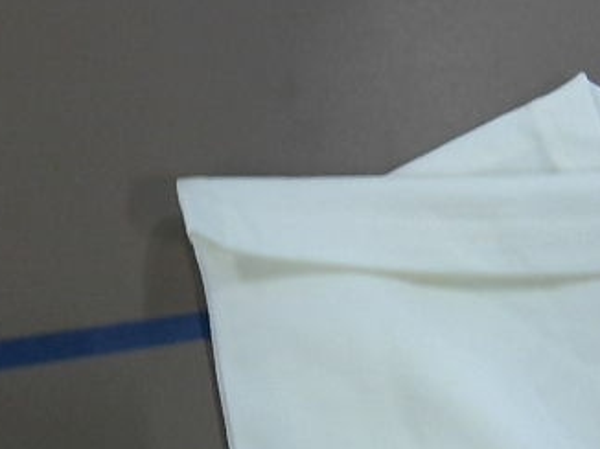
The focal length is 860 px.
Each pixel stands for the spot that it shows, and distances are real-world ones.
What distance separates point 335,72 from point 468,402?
0.13 metres

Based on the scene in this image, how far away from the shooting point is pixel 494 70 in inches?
13.43

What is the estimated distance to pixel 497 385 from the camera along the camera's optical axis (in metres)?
0.29

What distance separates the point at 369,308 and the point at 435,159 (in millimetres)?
66

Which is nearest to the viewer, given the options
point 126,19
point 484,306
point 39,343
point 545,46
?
point 39,343

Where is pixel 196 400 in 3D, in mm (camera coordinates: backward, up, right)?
(-280, -57, -34)

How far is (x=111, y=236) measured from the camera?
11.58 inches

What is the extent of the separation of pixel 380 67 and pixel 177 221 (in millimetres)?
102

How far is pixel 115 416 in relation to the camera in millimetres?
274

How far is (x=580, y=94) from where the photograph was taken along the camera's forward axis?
13.43 inches

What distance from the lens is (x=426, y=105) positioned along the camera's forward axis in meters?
0.33

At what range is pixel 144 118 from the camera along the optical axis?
31.1cm

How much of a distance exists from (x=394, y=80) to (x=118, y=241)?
4.86 inches

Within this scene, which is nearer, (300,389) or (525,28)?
(300,389)

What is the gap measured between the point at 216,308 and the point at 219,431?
0.131 ft

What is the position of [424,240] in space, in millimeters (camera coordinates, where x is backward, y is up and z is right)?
(-306, -6, 44)

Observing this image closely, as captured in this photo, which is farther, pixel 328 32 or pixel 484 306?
pixel 328 32

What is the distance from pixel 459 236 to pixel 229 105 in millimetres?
97

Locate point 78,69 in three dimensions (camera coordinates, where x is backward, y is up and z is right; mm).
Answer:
(-314, 57, -82)

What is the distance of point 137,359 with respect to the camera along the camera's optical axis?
28.1 centimetres

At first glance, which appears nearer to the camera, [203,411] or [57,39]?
[203,411]

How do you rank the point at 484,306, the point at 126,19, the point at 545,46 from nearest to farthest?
the point at 484,306, the point at 126,19, the point at 545,46

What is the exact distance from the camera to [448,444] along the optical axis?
0.28m
